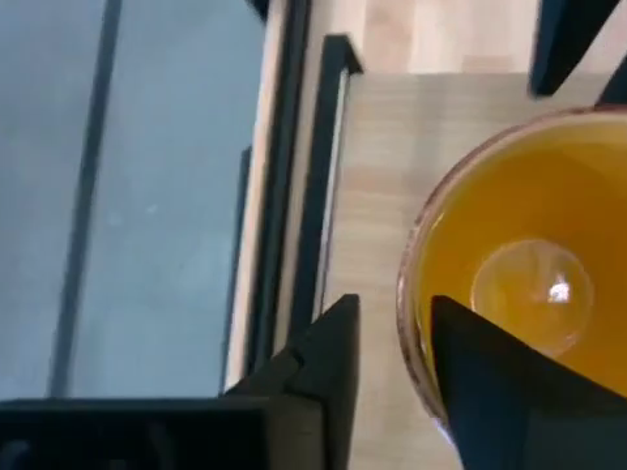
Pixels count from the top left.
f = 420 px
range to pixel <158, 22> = 1.578 meters.
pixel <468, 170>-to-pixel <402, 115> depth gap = 0.124 meters.
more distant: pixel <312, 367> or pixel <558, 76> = Pixel <558, 76>.
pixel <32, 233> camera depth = 1.635 meters.
